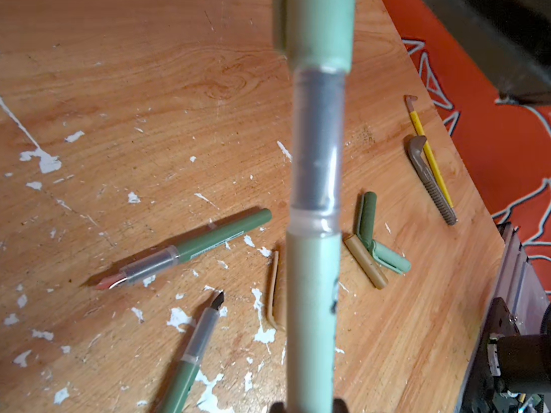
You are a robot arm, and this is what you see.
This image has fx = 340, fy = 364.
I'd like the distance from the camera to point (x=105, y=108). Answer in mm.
219 mm
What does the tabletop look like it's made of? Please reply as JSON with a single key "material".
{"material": "wood"}
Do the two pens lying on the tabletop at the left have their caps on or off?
caps off
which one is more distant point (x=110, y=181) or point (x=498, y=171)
Point (x=498, y=171)
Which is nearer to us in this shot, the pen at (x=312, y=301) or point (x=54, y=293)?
The pen at (x=312, y=301)
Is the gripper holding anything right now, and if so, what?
It appears to be holding a mint-green pen with a clear middle section.
